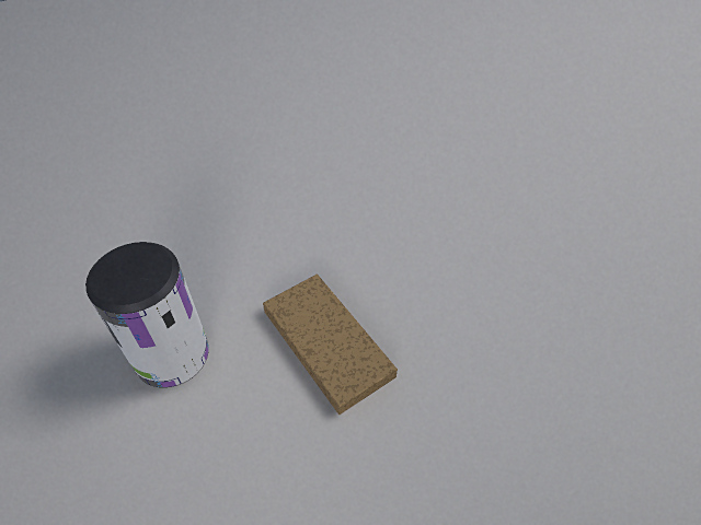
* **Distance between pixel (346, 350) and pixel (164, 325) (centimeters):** 15.5cm
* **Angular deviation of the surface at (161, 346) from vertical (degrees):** 0°
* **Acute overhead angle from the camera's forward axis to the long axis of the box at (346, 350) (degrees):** 36°
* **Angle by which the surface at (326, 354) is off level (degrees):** 0°
